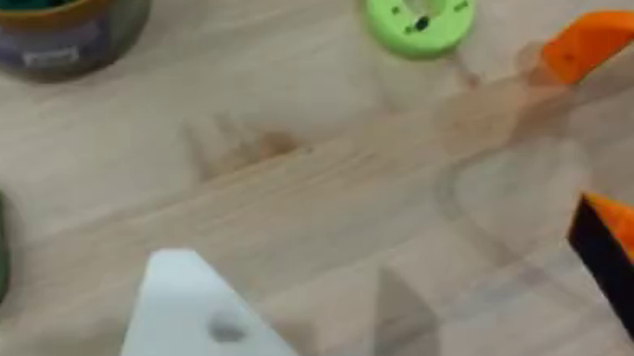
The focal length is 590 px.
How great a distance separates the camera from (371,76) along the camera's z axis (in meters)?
0.466

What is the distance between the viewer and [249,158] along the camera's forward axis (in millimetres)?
424

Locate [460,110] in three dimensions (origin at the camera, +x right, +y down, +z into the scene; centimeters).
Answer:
(11.5, -5.4, 47.5)

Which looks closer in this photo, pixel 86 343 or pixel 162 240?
pixel 86 343

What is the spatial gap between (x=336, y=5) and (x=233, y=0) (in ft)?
0.273

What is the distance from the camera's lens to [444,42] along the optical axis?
465 millimetres

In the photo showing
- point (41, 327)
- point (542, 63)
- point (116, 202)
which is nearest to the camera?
point (41, 327)

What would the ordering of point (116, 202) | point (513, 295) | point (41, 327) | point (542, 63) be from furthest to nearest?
point (542, 63), point (513, 295), point (116, 202), point (41, 327)

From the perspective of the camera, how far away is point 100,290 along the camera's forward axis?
37.7cm

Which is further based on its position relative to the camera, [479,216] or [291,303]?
[479,216]

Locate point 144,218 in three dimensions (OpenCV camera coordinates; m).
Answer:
(-0.117, 0.027, 0.396)

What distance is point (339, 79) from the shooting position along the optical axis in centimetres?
45.9

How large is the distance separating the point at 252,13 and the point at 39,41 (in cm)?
16.8

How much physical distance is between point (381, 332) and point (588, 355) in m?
0.161

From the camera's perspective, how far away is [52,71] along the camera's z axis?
1.285 feet

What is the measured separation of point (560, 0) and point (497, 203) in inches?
8.11

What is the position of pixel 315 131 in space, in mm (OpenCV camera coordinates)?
(-1, -35, 442)

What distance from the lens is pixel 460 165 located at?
1.513 feet

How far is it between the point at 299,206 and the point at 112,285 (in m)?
0.137

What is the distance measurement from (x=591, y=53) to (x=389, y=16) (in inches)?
6.37

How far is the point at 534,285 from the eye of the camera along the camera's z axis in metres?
0.446

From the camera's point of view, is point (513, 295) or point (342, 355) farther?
point (513, 295)

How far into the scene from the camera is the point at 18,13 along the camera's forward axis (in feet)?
1.030
